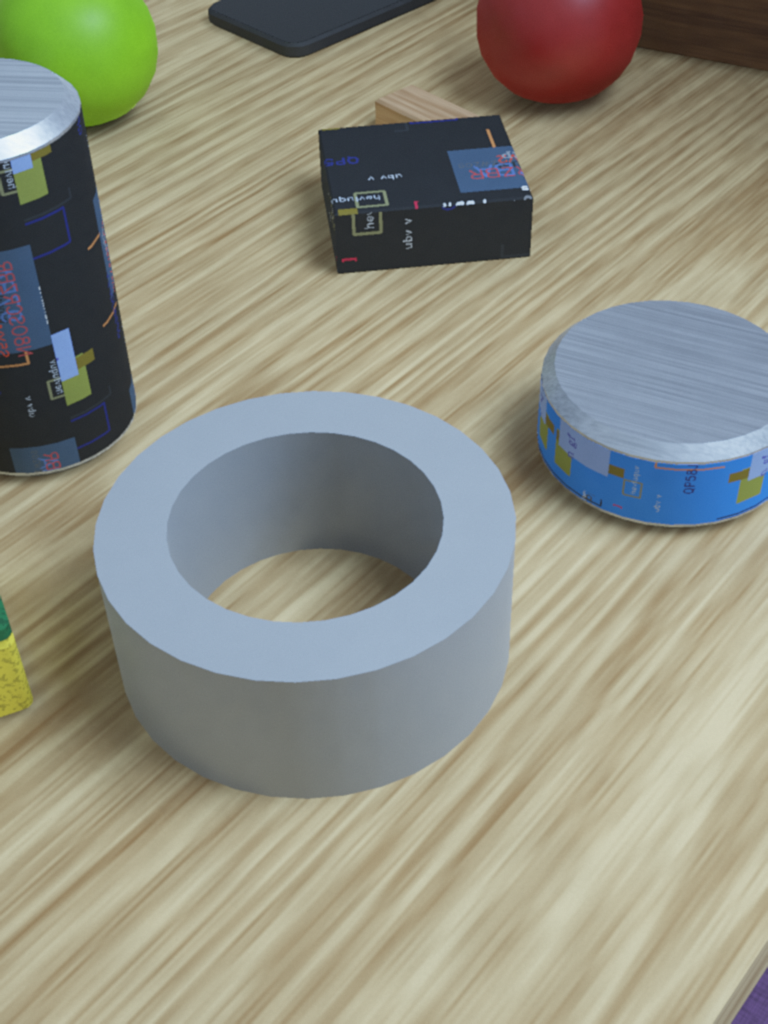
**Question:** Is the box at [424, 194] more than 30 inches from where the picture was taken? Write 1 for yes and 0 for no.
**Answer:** 0

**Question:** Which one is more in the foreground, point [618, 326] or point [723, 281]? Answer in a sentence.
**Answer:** Comparing point [618, 326] with point [723, 281], the nearer to the camera is point [618, 326].

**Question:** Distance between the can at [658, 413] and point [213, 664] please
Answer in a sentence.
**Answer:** The distance separating the can at [658, 413] and point [213, 664] is roughly 6.7 inches.

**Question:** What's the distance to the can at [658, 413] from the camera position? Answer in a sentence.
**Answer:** The photo places the can at [658, 413] at a depth of 16.7 inches.

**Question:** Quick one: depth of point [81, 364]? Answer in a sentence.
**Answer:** Point [81, 364] has a depth from the camera of 17.3 inches.

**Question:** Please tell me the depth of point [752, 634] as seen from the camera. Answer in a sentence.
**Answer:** The z-distance from the camera to point [752, 634] is 15.9 inches.

